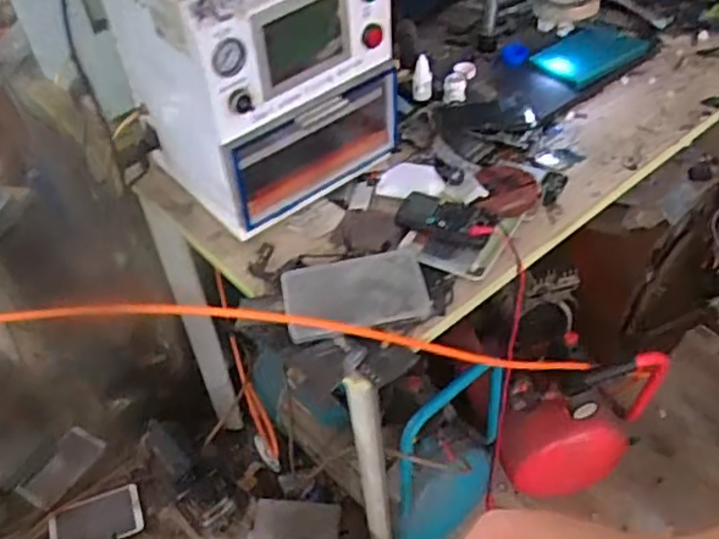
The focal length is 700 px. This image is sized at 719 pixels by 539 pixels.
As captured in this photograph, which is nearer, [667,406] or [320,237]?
[320,237]

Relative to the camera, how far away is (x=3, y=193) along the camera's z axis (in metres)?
1.641

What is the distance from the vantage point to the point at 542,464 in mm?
1284

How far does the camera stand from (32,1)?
4.146 feet

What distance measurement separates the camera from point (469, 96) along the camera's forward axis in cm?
113.3

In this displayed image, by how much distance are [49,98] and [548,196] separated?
0.933 metres

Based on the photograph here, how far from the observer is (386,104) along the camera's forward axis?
100.1 cm

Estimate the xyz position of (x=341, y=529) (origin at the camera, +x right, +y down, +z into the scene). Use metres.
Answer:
(-0.039, 0.533, 1.428)

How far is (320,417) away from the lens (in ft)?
4.652

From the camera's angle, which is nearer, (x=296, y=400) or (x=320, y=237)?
(x=320, y=237)

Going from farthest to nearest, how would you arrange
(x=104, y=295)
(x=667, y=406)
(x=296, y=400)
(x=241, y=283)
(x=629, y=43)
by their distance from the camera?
(x=104, y=295), (x=667, y=406), (x=296, y=400), (x=629, y=43), (x=241, y=283)

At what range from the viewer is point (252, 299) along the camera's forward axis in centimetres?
95.2

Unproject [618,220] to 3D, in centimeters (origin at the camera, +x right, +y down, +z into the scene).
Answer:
(50.3, -9.5, 144.7)

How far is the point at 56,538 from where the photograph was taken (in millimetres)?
1441

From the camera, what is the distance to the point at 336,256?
3.174ft

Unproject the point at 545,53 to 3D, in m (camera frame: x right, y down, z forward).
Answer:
(0.298, -0.352, 1.196)

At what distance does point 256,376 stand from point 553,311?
60.2cm

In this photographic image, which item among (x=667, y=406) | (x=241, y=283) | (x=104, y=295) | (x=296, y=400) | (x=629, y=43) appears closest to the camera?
(x=241, y=283)

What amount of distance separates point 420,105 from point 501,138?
13.0cm

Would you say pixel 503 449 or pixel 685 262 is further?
pixel 685 262

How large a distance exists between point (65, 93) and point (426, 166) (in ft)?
2.287

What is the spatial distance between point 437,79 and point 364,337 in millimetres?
471

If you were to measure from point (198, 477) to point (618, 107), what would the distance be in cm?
102.6
